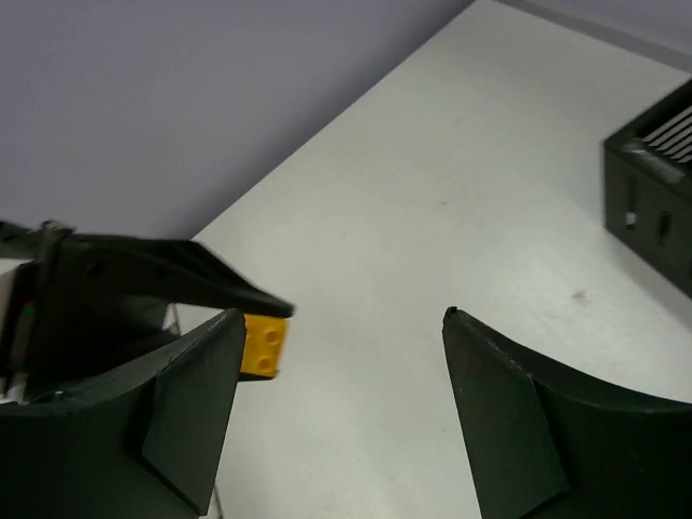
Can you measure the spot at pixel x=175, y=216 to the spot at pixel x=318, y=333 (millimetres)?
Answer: Approximately 397 millimetres.
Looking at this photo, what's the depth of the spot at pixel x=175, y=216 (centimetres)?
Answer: Approximately 76.2 centimetres.
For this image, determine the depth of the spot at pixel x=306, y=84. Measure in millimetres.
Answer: Approximately 713 millimetres.
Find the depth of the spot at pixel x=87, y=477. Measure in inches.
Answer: Approximately 2.4 inches.
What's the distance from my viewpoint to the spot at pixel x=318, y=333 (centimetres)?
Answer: Approximately 52.1 centimetres.
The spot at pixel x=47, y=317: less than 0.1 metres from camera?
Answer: No.
